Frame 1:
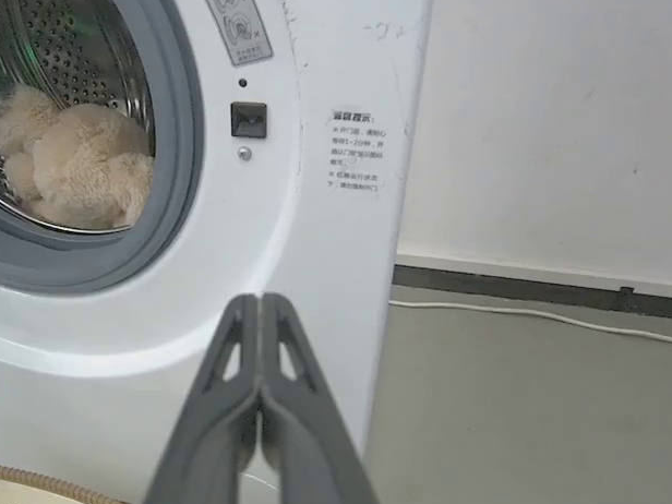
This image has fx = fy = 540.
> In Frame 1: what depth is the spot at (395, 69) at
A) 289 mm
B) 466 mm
A)
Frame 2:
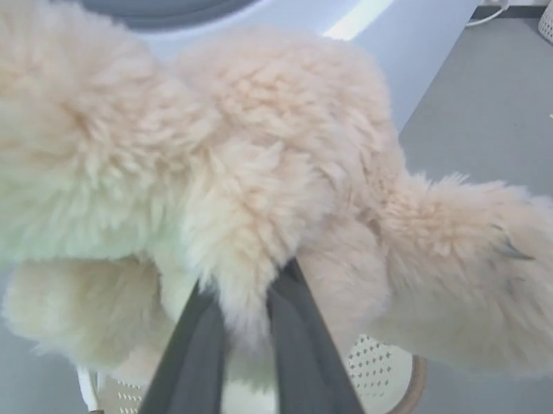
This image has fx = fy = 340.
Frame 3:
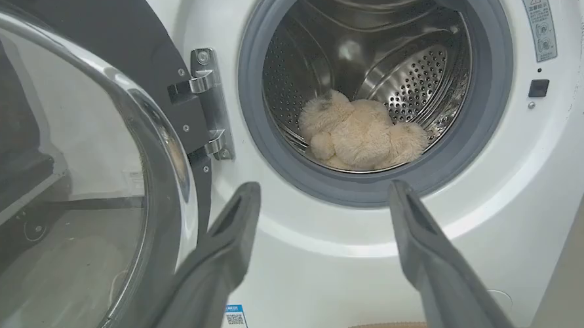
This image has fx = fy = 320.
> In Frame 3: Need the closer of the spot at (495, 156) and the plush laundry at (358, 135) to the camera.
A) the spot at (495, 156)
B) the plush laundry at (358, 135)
A)
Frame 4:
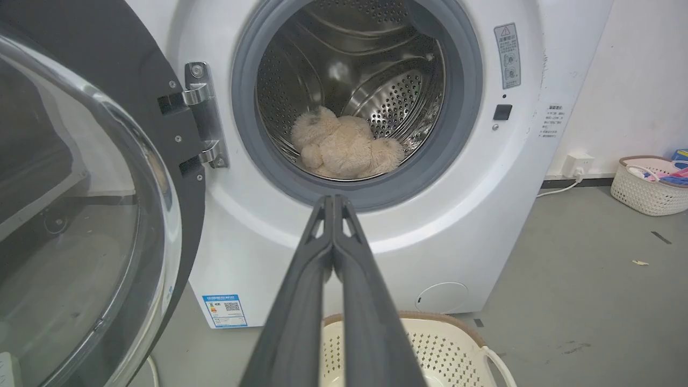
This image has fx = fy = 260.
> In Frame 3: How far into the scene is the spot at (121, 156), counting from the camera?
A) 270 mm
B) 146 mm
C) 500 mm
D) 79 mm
A)
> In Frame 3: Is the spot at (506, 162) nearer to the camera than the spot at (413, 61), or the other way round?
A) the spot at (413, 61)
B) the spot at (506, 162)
B)
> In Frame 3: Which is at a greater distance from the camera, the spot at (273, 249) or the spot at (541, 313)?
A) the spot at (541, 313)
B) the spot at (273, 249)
A)
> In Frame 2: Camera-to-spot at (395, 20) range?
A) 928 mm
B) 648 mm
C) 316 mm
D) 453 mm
C)
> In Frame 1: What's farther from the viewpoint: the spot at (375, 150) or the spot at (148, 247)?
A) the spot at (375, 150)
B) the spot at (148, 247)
B)
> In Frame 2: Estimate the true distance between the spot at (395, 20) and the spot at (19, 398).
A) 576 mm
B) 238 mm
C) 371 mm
A)
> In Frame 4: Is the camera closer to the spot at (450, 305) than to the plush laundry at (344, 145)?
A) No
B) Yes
A)
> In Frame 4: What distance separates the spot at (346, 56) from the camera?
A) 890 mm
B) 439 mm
B)
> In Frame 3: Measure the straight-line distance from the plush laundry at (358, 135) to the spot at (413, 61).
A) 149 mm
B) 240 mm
A)
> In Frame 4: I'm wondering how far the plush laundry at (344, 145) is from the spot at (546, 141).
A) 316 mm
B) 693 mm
A)
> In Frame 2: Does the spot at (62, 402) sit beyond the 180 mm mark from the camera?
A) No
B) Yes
B)
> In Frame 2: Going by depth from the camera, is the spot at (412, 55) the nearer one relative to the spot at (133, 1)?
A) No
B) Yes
A)
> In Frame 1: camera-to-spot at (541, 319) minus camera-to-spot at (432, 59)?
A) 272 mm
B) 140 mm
B)
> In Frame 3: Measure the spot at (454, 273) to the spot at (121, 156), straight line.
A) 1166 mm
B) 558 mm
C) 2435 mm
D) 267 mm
D)
